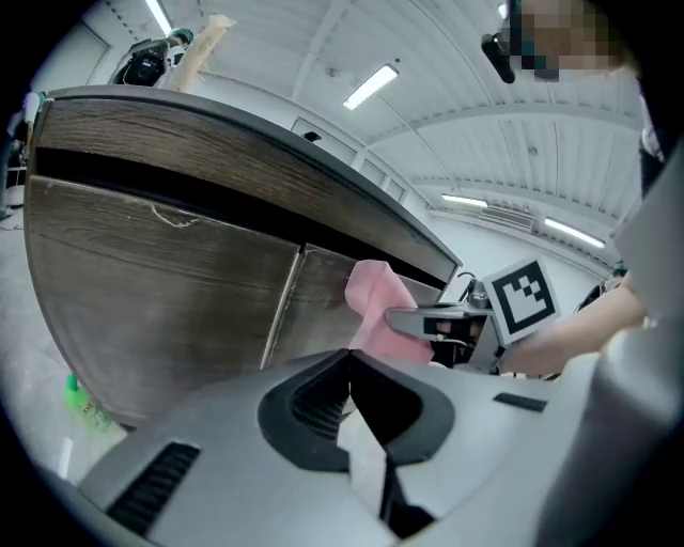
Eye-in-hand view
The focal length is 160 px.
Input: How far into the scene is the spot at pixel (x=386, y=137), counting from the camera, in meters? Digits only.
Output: 2.640
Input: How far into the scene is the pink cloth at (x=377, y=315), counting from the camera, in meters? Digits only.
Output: 0.223
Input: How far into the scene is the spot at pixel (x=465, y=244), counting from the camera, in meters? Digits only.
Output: 3.838
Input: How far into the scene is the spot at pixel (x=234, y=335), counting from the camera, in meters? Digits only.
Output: 0.170
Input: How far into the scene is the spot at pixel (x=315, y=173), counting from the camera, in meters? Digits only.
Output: 0.136
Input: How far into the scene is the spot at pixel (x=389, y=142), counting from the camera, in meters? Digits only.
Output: 2.852
